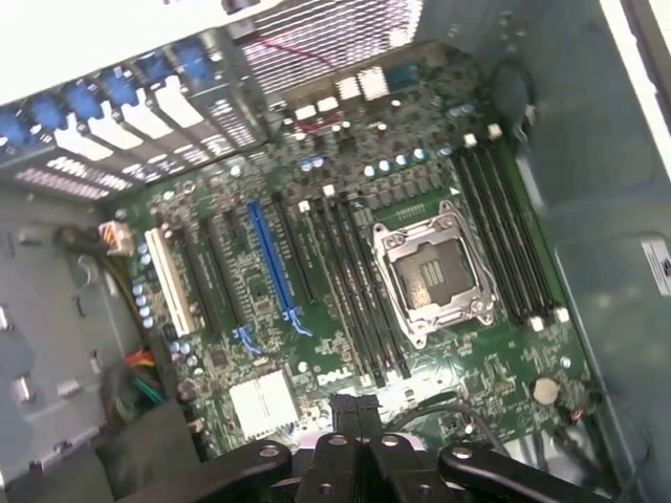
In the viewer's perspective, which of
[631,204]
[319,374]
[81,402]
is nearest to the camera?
[631,204]

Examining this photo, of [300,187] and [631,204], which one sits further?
[300,187]

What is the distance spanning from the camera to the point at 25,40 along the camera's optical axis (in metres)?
0.184

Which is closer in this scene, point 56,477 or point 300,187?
point 56,477

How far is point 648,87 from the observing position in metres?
0.179

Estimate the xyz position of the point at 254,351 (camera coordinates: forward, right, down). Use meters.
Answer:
(0.330, -0.064, 0.076)

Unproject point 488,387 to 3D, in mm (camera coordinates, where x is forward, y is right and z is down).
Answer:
(323, 121, 103)

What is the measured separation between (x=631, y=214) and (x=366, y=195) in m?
0.177

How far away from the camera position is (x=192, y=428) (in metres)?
0.320

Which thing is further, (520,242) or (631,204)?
(520,242)

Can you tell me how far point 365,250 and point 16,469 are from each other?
0.805ft

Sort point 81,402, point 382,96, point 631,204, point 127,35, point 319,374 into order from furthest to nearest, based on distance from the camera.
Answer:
1. point 319,374
2. point 382,96
3. point 81,402
4. point 631,204
5. point 127,35

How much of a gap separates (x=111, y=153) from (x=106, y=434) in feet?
0.565

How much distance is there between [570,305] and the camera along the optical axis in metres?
0.318

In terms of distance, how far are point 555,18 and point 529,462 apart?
0.323 metres

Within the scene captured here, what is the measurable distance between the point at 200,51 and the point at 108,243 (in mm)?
161

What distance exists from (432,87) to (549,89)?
10.2 cm

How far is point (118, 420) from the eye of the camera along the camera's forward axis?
26.0cm

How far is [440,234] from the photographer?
32.0 centimetres

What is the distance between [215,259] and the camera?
0.328 meters

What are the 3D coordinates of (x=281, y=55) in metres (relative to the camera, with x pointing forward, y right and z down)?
(0.254, -0.033, -0.125)

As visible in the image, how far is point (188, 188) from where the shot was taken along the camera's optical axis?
337mm

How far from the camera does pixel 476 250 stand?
0.322 metres
